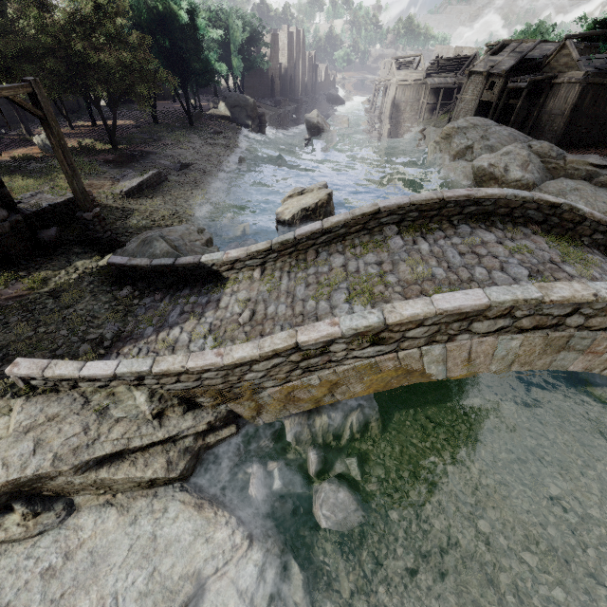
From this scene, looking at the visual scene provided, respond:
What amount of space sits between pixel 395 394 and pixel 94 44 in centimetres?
2310

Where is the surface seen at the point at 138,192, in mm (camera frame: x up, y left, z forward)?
(5740, 8476, 15633)

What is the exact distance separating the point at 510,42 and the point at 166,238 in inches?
2056

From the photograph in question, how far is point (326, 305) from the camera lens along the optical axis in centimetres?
629

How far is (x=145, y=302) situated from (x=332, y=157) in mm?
30001

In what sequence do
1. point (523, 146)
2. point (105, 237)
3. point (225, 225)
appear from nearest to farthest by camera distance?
point (105, 237)
point (225, 225)
point (523, 146)

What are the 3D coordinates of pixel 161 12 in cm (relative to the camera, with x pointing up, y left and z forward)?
(2341, 1142, 2444)

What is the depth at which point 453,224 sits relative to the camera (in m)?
7.40

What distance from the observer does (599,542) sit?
6.14m

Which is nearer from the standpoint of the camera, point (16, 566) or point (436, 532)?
point (16, 566)

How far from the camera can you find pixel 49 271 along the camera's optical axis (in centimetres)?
928

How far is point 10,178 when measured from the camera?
14359mm

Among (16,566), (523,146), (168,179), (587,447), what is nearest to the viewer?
(16,566)

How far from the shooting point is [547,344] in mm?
4809

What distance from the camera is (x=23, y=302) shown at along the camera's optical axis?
8297 mm

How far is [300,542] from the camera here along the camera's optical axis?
5871 millimetres

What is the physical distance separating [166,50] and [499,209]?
3147 cm

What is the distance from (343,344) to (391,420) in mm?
4290

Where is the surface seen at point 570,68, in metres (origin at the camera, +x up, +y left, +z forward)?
(21.38, -24.32, 27.64)

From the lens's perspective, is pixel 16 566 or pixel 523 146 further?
pixel 523 146

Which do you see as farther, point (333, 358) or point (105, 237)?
point (105, 237)

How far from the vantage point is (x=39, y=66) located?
22.8m

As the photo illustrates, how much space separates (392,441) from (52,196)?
15.3 m
